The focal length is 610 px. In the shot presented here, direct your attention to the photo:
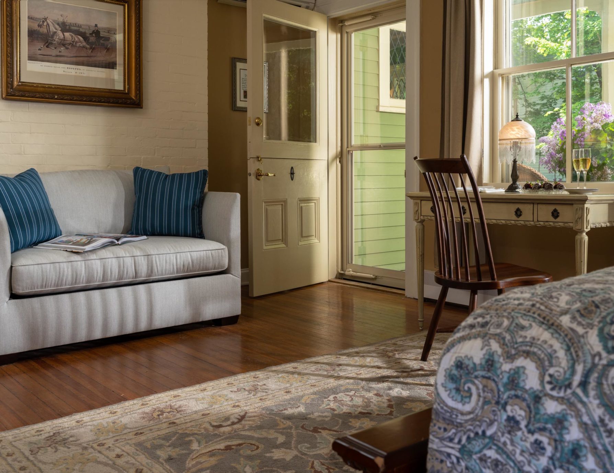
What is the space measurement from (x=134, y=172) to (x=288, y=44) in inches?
62.8

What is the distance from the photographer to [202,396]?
2.29 metres

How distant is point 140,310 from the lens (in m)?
3.15

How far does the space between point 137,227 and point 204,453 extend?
209cm

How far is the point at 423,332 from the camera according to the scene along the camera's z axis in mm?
3305

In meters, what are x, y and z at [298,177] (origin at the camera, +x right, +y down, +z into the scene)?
(-0.06, -0.45, 4.60)

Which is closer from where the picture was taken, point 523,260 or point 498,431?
point 498,431

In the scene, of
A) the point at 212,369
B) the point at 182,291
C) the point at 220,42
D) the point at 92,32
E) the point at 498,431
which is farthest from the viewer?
the point at 220,42

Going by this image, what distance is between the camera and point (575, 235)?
135 inches

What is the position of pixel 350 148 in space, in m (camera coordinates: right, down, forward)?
(0.36, -0.73, 4.98)

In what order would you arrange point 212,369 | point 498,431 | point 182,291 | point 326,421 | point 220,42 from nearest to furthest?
point 498,431 < point 326,421 < point 212,369 < point 182,291 < point 220,42

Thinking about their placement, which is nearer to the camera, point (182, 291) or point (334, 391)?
point (334, 391)

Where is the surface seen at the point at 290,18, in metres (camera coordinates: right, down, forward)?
(-0.12, -1.62, 4.49)

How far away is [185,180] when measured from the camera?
12.0 ft

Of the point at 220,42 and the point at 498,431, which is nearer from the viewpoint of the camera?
the point at 498,431

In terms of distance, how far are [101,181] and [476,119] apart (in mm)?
2313

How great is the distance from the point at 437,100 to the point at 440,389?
3.55 m

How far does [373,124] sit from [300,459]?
3.49 m

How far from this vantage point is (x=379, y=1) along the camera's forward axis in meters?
4.47

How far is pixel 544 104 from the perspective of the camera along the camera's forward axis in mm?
3625

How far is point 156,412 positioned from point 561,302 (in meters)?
1.70

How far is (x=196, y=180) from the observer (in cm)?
366

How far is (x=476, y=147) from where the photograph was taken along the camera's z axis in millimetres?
3707
